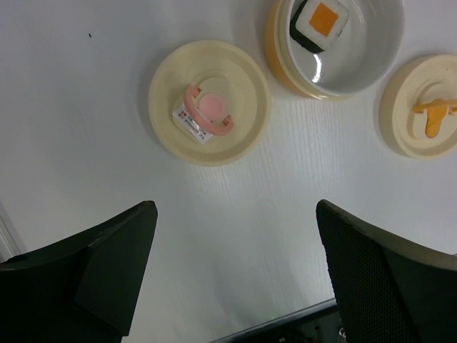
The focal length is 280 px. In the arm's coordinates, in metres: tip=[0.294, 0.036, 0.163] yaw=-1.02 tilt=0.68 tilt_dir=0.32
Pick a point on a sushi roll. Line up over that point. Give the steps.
Sushi roll: pixel (318, 23)
Where the gripper would land: (211, 164)
Gap right in the picture ≈ 0.094 m
Gap up in the picture ≈ 0.126 m
Picture right, in the arm's axes = (cos(yaw), sin(yaw)) = (cos(-1.02), sin(-1.02)) = (0.523, -0.852)
Picture up, in the arm's axes = (-sin(yaw), cos(yaw)) = (0.852, 0.523)
Move = gap right · picture right + gap up · picture up = 0.094 · (0.523, -0.852) + 0.126 · (0.852, 0.523) = (0.157, -0.014) m
Target = tip + move = (0.294, 0.036) + (0.157, -0.014) = (0.451, 0.022) m
Length of the move = √(0.157² + (-0.014)²) = 0.158 m
Already lined up (within 0.02 m)? 0.158 ≥ 0.02, so no
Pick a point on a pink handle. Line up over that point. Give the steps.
Pink handle: pixel (193, 92)
Where the gripper would land: (211, 164)
Gap right in the picture ≈ -0.015 m
Gap up in the picture ≈ 0.068 m
Picture right, in the arm's axes = (cos(yaw), sin(yaw)) = (cos(-1.02), sin(-1.02)) = (0.523, -0.852)
Picture up, in the arm's axes = (-sin(yaw), cos(yaw)) = (0.852, 0.523)
Move = gap right · picture right + gap up · picture up = -0.015 · (0.523, -0.852) + 0.068 · (0.852, 0.523) = (0.050, 0.048) m
Target = tip + move = (0.294, 0.036) + (0.050, 0.048) = (0.344, 0.084) m
Length of the move = √(0.050² + 0.048²) = 0.069 m
Already lined up (within 0.02 m)? 0.069 ≥ 0.02, so no
